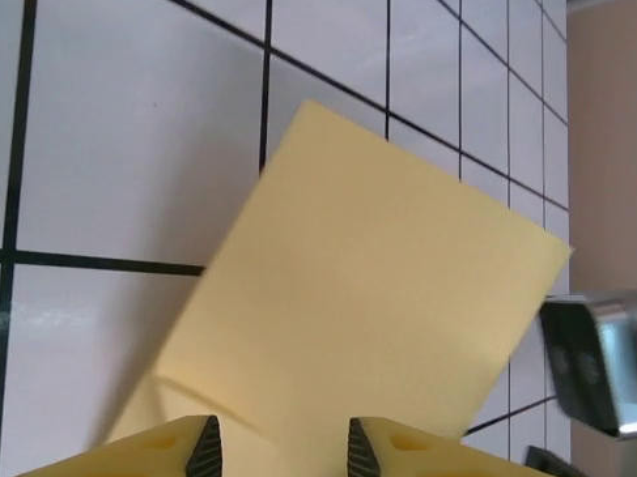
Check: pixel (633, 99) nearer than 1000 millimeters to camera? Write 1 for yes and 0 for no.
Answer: 1
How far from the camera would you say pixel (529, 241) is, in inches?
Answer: ~6.2 inches
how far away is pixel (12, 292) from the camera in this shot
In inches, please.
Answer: ~5.5 inches
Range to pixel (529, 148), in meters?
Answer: ~0.507 meters
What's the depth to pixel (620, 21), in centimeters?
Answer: ~66.8 centimeters
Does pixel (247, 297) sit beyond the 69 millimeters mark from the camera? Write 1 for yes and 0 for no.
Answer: 1
